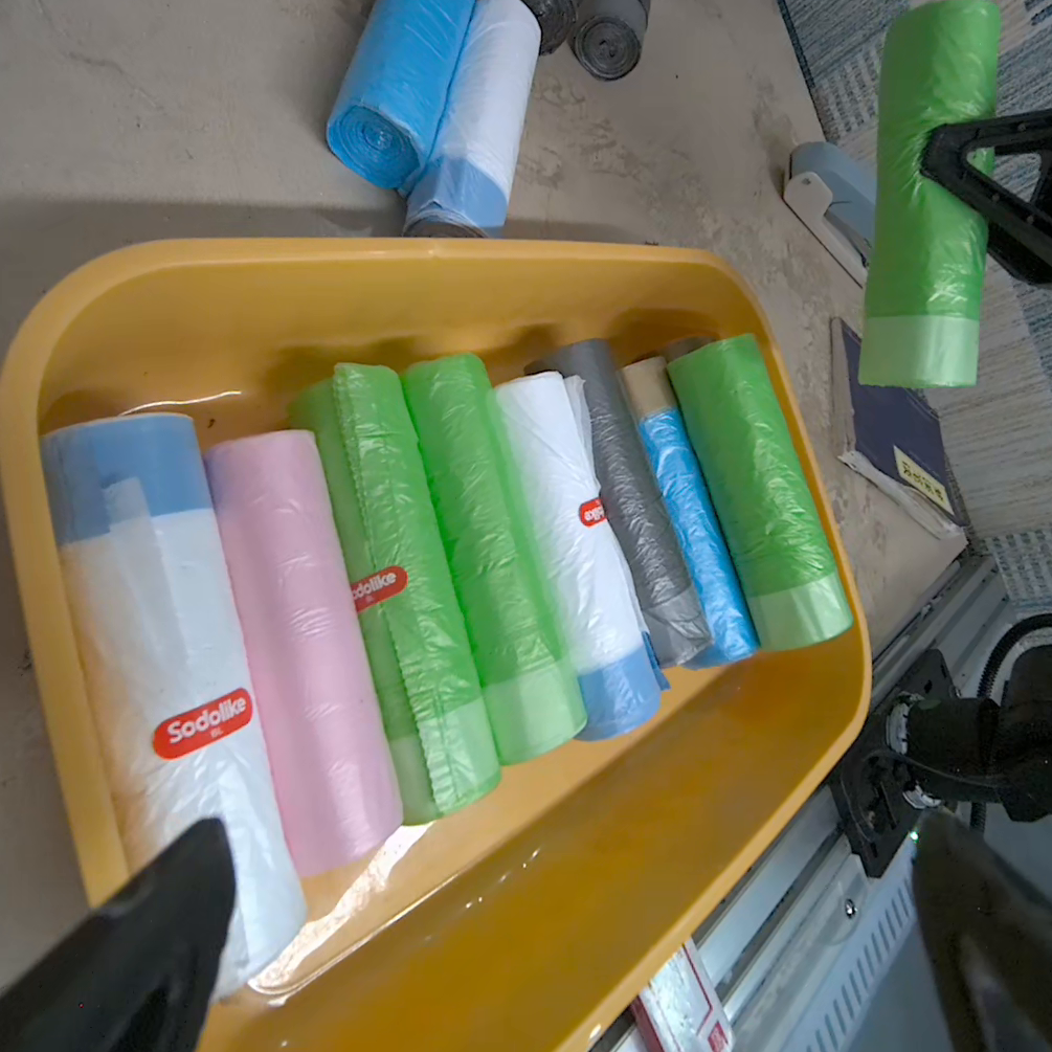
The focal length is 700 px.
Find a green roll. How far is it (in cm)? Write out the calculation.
Position in the image: (733, 413)
Edges: (716, 509), (806, 478)
Span in pixels = √((806 - 716)² + (509 - 478)²) = 95 px
Real span ≈ 4.6 cm
Depth = focal length × real span / span in pixels = 700 × 4.6 / 95 = 33.9 cm
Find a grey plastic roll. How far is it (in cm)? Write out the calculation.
Position in the image: (670, 605)
Edges: (565, 346), (700, 653)
Span in pixels = √((700 - 565)² + (653 - 346)²) = 335 px
Real span ≈ 14.7 cm
Depth = focal length × real span / span in pixels = 700 × 14.7 / 335 = 30.7 cm
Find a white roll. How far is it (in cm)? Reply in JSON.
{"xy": [175, 706], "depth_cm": 18.9}
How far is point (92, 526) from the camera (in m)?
0.188
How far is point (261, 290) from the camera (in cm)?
22.1
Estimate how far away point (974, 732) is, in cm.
45.8
